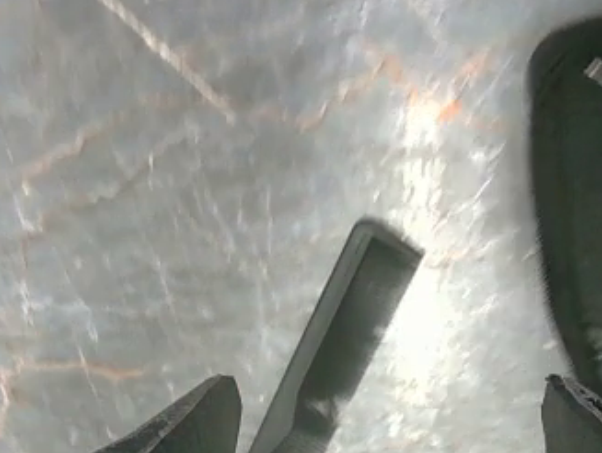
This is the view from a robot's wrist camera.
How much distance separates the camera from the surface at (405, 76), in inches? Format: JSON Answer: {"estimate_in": 9.5}
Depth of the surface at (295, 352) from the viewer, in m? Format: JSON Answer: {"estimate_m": 0.279}
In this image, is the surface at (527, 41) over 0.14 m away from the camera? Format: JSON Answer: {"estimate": true}
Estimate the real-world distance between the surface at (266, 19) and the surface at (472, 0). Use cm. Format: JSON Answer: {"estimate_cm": 7.2}
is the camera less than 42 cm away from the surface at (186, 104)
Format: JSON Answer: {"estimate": true}
